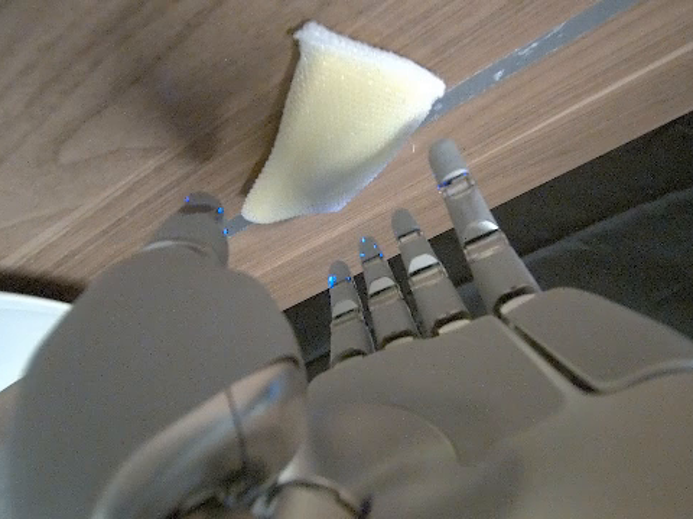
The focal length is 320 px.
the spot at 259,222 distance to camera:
220 millimetres
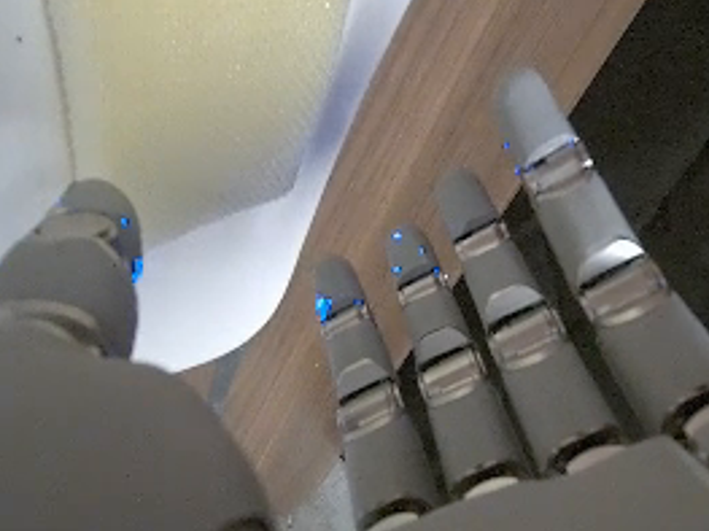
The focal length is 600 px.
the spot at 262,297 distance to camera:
271 millimetres
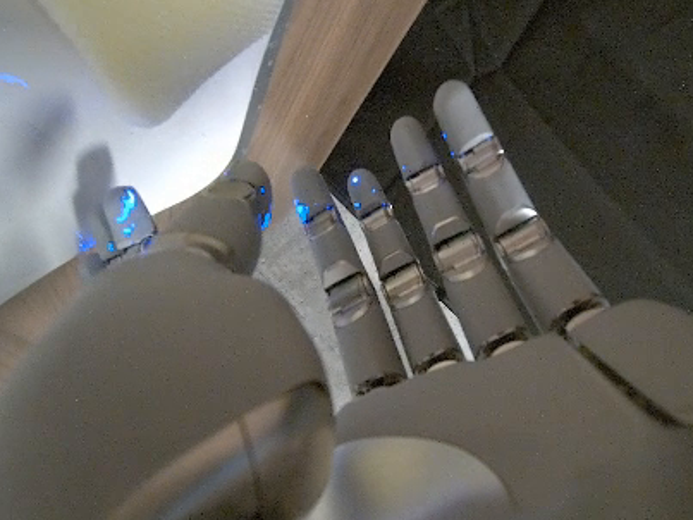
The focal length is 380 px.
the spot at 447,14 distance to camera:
422 millimetres
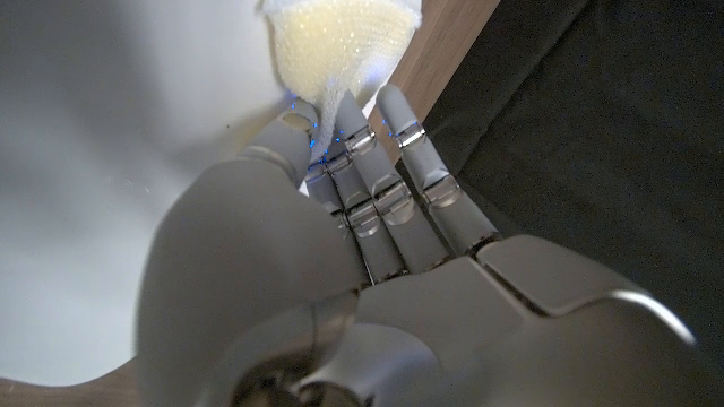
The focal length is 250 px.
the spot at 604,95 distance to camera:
290 millimetres
